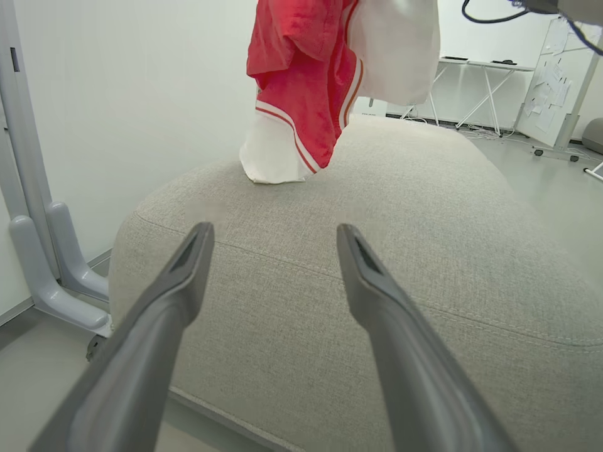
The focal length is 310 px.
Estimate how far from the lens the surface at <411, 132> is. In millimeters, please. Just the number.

785

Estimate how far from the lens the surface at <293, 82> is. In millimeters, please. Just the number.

329

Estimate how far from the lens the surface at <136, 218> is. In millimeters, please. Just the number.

346

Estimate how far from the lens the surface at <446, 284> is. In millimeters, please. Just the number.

282

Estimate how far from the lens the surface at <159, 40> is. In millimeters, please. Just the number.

680

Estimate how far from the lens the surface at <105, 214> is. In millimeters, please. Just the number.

642

